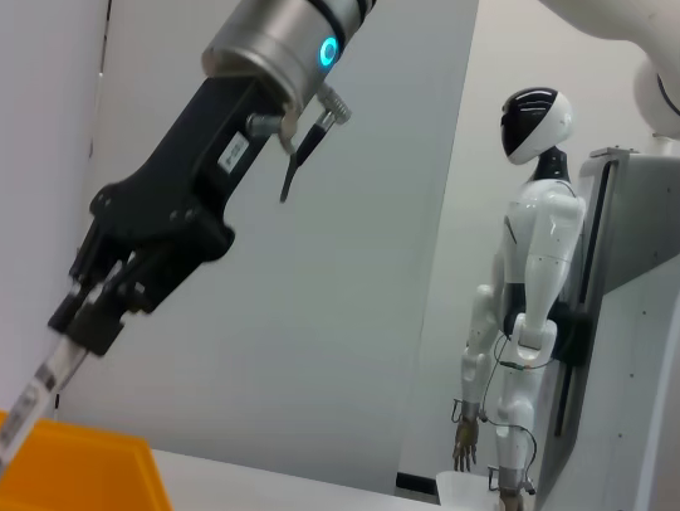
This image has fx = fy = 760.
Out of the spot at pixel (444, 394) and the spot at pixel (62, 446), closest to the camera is the spot at pixel (62, 446).
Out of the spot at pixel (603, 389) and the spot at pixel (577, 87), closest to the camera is the spot at pixel (603, 389).
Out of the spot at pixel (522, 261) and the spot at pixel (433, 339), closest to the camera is the spot at pixel (522, 261).
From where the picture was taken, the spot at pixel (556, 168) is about 2.14 meters away.
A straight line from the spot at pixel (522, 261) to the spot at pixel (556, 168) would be 0.29 meters long.
